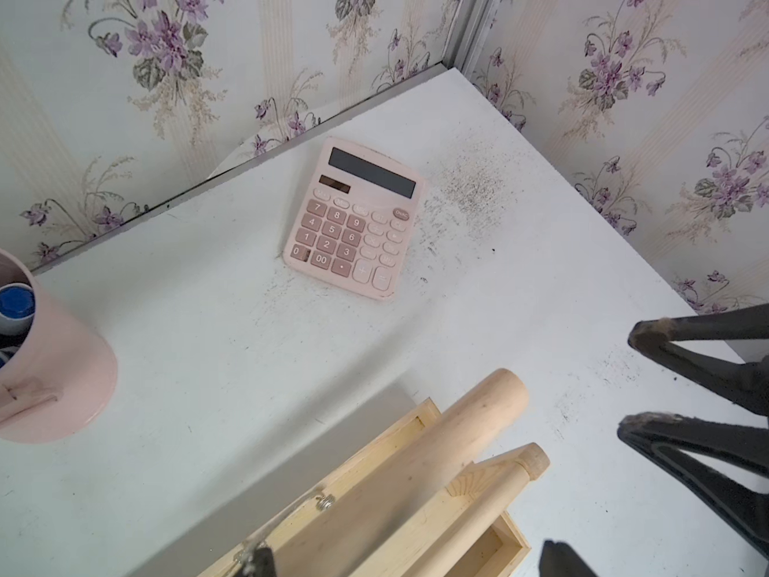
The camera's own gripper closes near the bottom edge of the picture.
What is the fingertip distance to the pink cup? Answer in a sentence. The Euclidean distance from the gripper fingertips to the pink cup is 27.3 cm.
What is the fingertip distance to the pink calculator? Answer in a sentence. The Euclidean distance from the gripper fingertips to the pink calculator is 36.7 cm.
